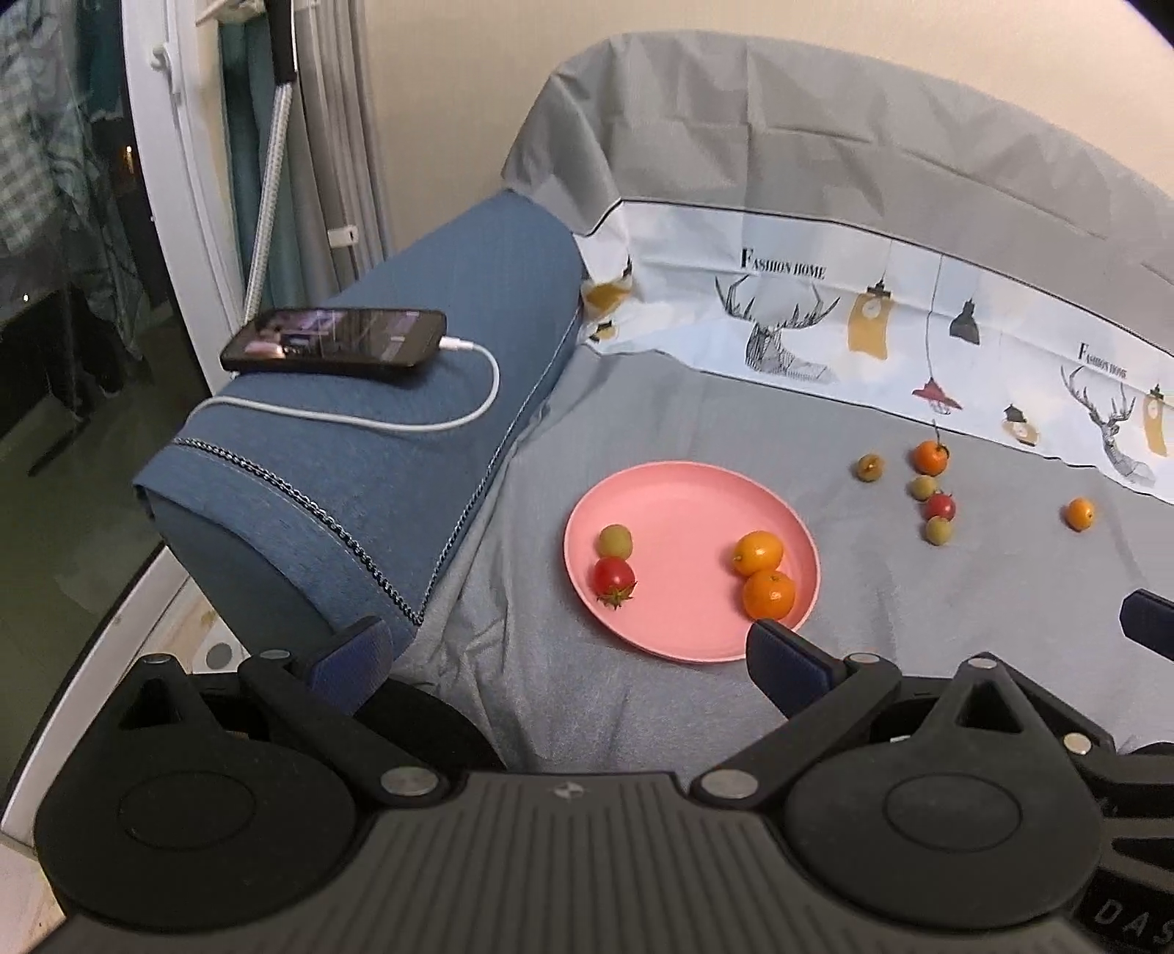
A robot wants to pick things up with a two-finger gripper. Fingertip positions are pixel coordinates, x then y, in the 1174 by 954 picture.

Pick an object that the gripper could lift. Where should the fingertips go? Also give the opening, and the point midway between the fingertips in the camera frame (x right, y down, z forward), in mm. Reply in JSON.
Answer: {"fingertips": [[919, 506], [957, 515]], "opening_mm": 48, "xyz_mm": [360, 20, 454]}

